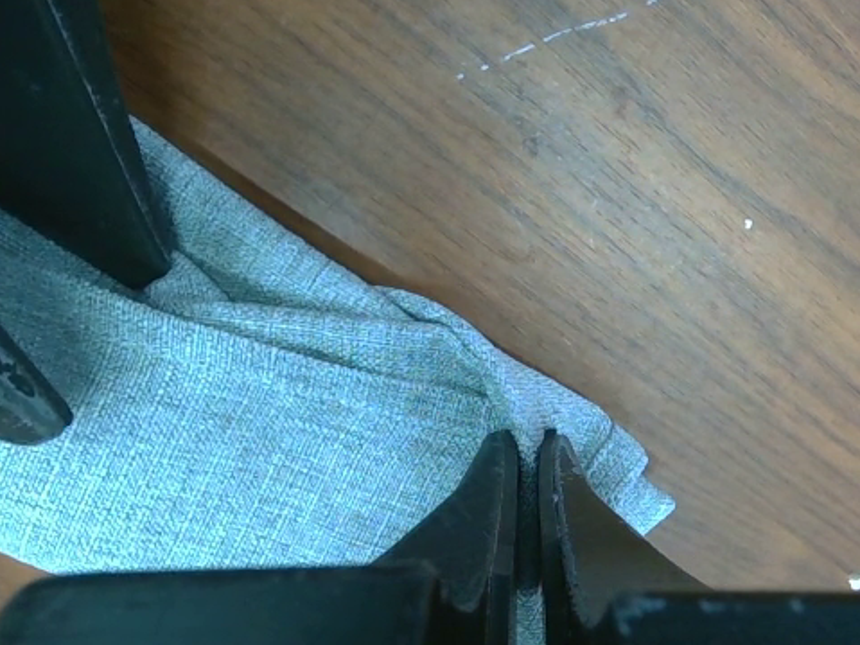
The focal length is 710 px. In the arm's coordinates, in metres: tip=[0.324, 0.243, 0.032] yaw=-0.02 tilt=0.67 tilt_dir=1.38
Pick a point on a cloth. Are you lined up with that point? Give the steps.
Cloth: at (277, 408)
Where the gripper would land if lowered vertically: (520, 422)
Offset right in the image ≈ -0.051 m
Offset up in the image ≈ 0.010 m
Image right, in the arm's axes = (cos(yaw), sin(yaw)) = (cos(-0.02), sin(-0.02)) = (1.000, -0.020)
Image up, in the arm's axes = (-sin(yaw), cos(yaw)) = (0.020, 1.000)
Move = offset right × image right + offset up × image up = -0.051 × (1.000, -0.020) + 0.010 × (0.020, 1.000) = (-0.051, 0.011) m
Goal = tip + move = (0.324, 0.243) + (-0.051, 0.011) = (0.273, 0.254) m
Length of the move = √((-0.051)² + 0.011²) = 0.052 m
Lined up (within 0.02 m)? 0.052 ≥ 0.02, so no
